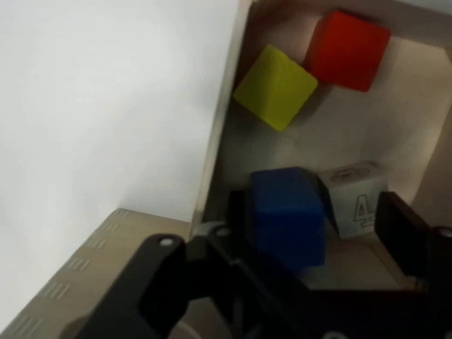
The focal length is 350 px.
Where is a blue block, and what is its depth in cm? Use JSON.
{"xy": [289, 221], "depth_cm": 15.3}
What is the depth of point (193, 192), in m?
0.211
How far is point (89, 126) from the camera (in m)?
0.198
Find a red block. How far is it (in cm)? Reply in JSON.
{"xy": [355, 52], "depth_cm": 15.9}
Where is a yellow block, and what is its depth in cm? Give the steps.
Position in the image: (277, 88)
Opposite edges: (254, 115), (294, 62)
Apparent span = √((294 - 254)² + (115 - 62)²) = 66 px
Actual span ≈ 3.0 cm
Distance from the camera = focal length · actual span / apparent span = 350 · 3.0 / 66 = 15.9 cm
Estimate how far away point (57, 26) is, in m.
0.182
